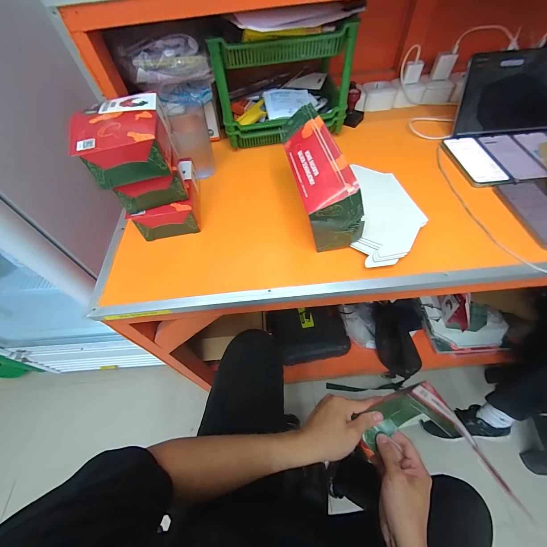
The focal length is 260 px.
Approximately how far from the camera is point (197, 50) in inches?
20.45

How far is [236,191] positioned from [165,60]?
280 millimetres

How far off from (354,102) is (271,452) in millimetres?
797

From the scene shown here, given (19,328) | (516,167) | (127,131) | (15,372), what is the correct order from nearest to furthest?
(127,131), (516,167), (19,328), (15,372)

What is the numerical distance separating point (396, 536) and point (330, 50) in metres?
0.813

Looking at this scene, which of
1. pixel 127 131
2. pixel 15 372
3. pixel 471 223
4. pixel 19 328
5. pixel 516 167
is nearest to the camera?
pixel 127 131

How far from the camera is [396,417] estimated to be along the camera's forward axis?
0.407 meters

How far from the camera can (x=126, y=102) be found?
428 millimetres

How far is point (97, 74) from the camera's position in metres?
0.477

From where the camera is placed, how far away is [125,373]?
1.198 metres

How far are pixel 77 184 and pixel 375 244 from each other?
0.854m

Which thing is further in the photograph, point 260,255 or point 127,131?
point 260,255

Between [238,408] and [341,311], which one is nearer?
[238,408]

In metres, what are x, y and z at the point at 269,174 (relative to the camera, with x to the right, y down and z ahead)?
(-0.009, -0.234, 0.613)

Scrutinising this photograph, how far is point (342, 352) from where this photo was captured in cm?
95.7

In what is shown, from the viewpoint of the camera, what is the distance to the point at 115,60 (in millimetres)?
540

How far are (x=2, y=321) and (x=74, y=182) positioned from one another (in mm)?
640

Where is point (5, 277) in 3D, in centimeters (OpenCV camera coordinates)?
(-86.1, 1.2, 83.2)

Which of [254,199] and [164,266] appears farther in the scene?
[254,199]

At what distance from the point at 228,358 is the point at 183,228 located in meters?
0.330

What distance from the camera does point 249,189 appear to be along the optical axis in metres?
0.588

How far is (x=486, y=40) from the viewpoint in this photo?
0.685 m

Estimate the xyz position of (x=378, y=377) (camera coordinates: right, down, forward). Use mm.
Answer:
(418, 415, 1035)
